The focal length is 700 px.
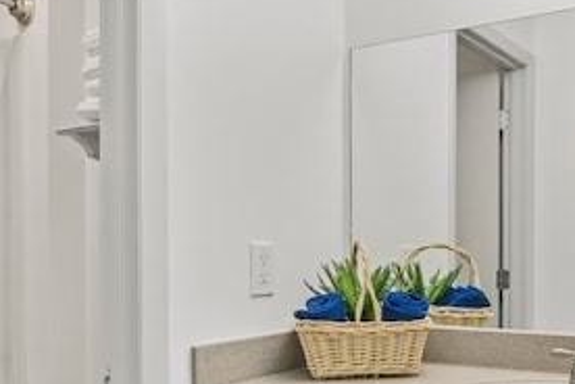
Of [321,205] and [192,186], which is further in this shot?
[321,205]

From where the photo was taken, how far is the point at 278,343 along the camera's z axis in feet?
5.69

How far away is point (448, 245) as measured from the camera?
6.05 ft

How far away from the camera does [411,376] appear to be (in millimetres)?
1615

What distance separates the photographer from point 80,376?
2.78 m

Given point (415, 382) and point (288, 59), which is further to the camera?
point (288, 59)

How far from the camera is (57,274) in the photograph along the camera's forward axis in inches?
109

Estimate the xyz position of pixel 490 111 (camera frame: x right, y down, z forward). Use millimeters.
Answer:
(537, -214, 1807)

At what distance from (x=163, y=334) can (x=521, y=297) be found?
2.84 ft

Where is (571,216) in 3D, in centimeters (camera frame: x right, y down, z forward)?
(71, 6, 165)

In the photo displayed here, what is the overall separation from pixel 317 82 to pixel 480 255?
65 centimetres

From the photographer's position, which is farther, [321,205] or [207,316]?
[321,205]

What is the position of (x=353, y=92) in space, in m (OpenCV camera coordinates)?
(0.19, -0.28, 2.03)

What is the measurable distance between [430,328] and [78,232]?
62.9 inches

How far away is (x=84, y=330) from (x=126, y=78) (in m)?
1.55

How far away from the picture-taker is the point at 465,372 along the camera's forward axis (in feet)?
5.42

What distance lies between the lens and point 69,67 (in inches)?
113

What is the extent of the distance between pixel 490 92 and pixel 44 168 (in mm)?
1713

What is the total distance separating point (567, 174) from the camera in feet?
5.43

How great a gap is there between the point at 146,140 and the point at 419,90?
79 centimetres

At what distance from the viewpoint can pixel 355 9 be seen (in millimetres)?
2042
